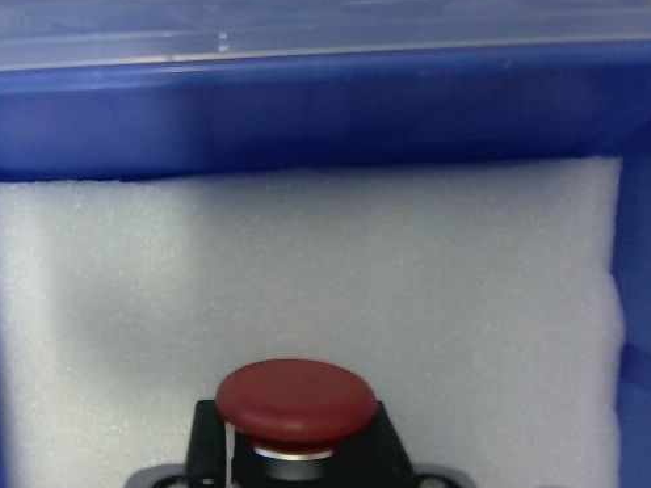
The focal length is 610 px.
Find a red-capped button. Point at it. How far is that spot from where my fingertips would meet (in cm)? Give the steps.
Where the fingertips would meet: at (296, 435), depth ≈ 16.0 cm
Red-capped button: at (298, 399), depth ≈ 13.0 cm
Forward = object depth − fingertip depth = 13.0 − 16.0 = -3.0 cm
Right of the fingertips ≈ -0.2 cm
Down from the fingertips ≈ -1.9 cm
Distance = √(forward² + right² + down²) = √((-3.0)² + (-0.2)² + (-1.9)²) = 3.6 cm
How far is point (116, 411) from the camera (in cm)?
16.7
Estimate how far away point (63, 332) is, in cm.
16.4
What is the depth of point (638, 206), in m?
0.156
